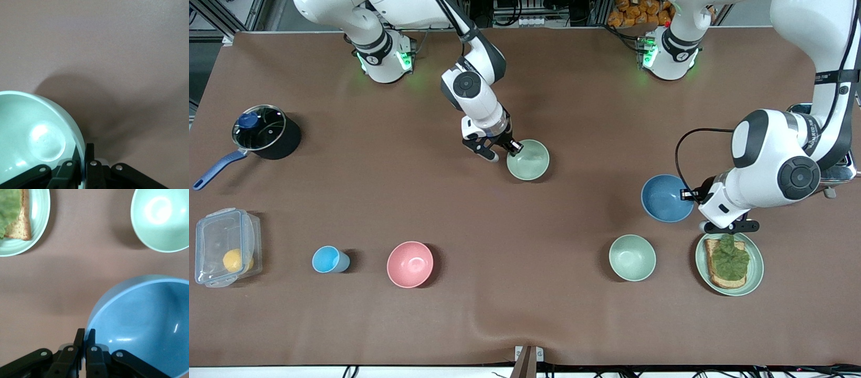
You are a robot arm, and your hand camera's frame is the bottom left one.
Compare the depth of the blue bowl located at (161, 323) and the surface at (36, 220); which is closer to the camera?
the blue bowl located at (161, 323)
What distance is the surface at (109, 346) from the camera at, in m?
0.19 m
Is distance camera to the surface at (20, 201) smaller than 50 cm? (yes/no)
yes
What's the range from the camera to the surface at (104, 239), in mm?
303 mm
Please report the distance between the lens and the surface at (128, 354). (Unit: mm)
109 mm
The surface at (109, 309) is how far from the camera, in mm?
179 mm
